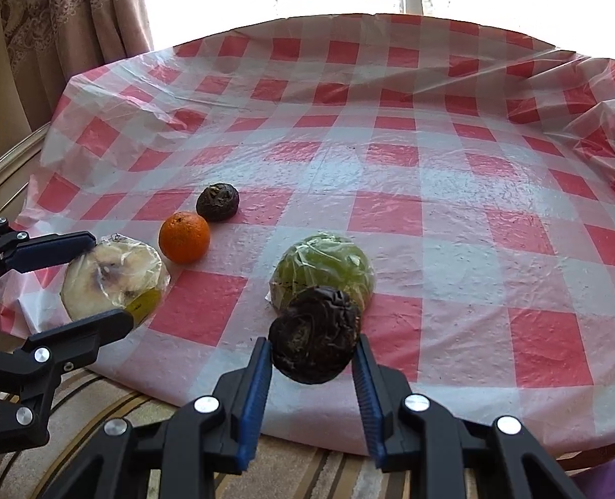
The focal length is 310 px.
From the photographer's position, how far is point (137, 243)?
15.8 centimetres

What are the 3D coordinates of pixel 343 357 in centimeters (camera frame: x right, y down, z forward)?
(1.3, 3.8, 10.4)

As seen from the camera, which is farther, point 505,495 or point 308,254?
point 308,254

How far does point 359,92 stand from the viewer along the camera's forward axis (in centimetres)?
48.2

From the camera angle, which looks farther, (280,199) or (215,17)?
(215,17)

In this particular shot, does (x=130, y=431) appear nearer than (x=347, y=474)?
Yes

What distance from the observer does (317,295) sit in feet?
0.381

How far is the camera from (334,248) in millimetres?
170

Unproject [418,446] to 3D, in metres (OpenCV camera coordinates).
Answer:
(0.028, 0.049, 0.062)

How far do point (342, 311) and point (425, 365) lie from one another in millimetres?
70

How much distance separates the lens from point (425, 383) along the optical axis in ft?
0.450

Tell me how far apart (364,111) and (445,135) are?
14.2 cm

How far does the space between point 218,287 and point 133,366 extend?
7.9cm

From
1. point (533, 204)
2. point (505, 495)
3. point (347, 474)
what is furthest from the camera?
point (533, 204)

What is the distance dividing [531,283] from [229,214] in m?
0.241

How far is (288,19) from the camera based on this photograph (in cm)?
49.7

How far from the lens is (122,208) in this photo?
319 millimetres

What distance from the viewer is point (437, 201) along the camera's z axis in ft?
0.812

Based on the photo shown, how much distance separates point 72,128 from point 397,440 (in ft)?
1.778

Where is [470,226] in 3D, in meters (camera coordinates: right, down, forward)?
(0.127, -0.020, 0.219)

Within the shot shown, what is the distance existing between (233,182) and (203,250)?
0.383ft

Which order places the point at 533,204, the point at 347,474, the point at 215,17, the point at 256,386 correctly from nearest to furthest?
the point at 256,386 < the point at 347,474 < the point at 533,204 < the point at 215,17

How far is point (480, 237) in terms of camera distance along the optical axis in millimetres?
209
